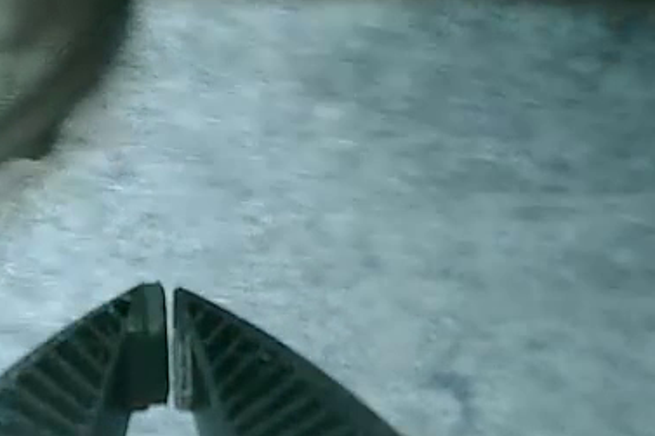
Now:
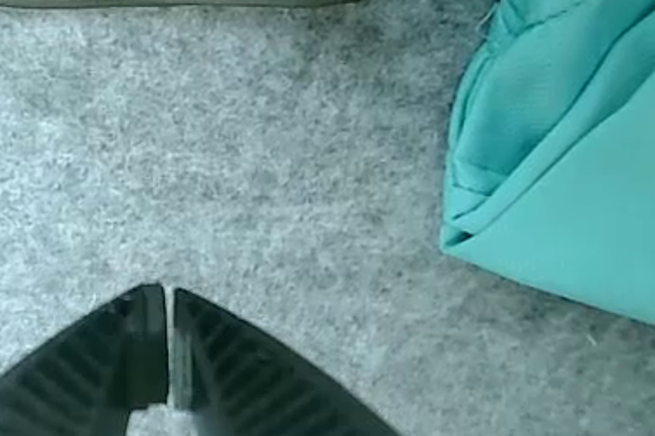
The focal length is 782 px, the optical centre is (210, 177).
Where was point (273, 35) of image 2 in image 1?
[583, 14]
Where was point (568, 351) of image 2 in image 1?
out of view
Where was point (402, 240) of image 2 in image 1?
out of view
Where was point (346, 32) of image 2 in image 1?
out of view
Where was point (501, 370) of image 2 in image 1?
out of view
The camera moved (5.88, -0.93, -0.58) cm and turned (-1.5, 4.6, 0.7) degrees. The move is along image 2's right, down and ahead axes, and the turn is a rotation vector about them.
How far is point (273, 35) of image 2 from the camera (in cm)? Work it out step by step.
Same point in image 1: (583, 14)
Lens distortion: small
Without the rotation = (583, 14) rotated by (1.5, -4.6, -0.7) degrees = (508, -6)
Parallax in x = 508 − 273 = 235 px
Pixels from centre = 508 − 210 = 298 px
Depth = (focal length × move right − pixels from centre × move ahead) / parallax = (782 × 5.88 − 298 × (-0.58)) / 235 = (4598.16 − (-172.84)) / 235 = 4771 / 235 = 20.3 cm
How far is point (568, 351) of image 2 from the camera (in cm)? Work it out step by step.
Same point in image 1: out of view, so can't triangulate
Depth ≈ 22.8 cm
